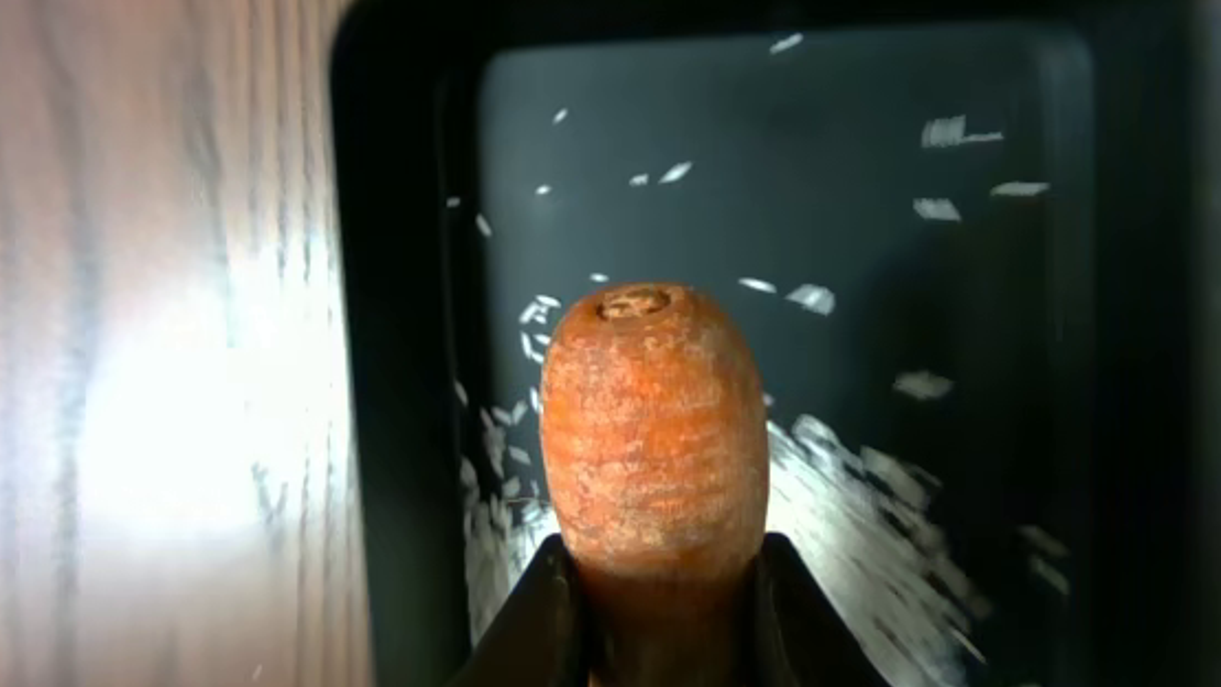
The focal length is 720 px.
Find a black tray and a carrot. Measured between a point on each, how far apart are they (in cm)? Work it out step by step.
Black tray: pixel (1013, 27), depth ≈ 18.0 cm
Carrot: pixel (652, 384), depth ≈ 7.6 cm
Offset across the image ≈ 12.2 cm
Depth offset = 18.0 - 7.6 = 10.4 cm
Straight-line distance = sqrt(offset across the image^2 + depth offset^2) = sqrt(12.2^2 + 10.4^2) = 16.0 cm
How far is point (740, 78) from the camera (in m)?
0.187
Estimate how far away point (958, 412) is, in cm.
19.1
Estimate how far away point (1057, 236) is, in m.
0.185
